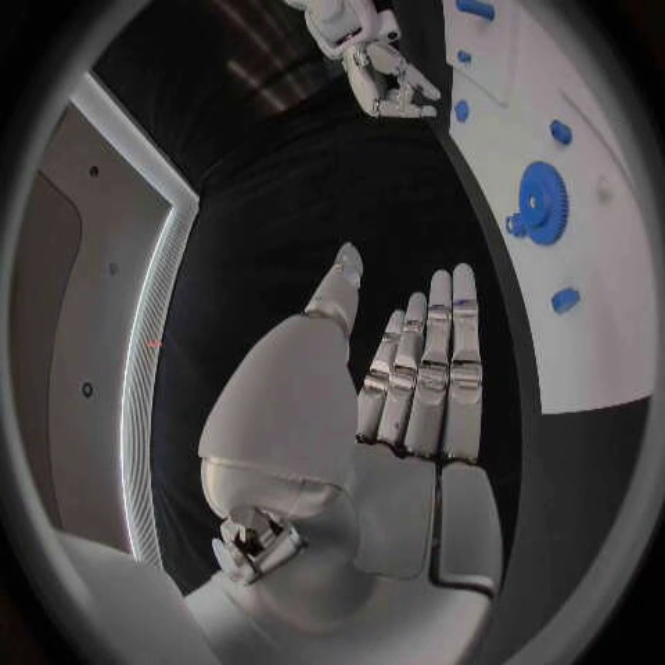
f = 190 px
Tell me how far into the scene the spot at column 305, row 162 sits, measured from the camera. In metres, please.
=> Roughly 0.933 metres
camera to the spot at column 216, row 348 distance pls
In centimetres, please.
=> Roughly 80.2 centimetres
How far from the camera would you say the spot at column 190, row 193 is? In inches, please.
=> Roughly 46.7 inches
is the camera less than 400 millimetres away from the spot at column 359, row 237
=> Nope
